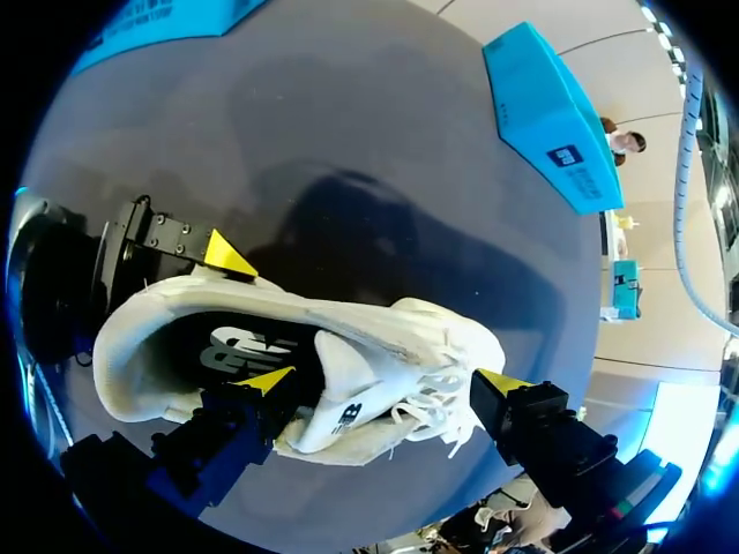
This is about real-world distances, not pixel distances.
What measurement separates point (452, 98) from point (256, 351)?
35.9 cm

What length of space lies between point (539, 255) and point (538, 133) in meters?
0.196

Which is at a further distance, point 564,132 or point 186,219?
point 564,132

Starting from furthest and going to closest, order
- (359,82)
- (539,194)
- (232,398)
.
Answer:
(539,194) → (359,82) → (232,398)

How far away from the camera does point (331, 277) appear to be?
0.187 m

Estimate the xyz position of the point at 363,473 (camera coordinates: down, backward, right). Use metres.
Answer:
(0.201, -0.199, -0.024)

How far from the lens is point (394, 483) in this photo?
0.216 meters

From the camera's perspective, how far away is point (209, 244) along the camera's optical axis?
0.360 feet

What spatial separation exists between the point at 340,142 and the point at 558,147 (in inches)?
13.16

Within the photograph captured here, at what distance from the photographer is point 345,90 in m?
0.185

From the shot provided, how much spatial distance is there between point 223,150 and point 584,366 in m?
0.908

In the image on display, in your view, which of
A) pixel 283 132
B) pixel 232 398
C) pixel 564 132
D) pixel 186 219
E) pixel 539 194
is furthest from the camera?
pixel 539 194

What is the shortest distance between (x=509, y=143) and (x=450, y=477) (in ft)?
1.685

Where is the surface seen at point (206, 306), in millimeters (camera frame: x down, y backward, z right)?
(10, -85, -79)

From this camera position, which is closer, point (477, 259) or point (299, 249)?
point (299, 249)

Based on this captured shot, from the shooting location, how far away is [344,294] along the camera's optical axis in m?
0.193

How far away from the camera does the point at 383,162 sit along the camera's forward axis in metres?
0.207

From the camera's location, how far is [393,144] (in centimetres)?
21.1

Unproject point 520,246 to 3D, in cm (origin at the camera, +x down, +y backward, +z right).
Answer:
(-5.4, -30.7, 19.1)

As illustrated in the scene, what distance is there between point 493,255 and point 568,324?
0.324 meters

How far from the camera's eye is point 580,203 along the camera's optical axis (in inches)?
15.91

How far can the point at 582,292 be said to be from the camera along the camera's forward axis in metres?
0.461

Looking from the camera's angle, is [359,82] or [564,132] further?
[564,132]
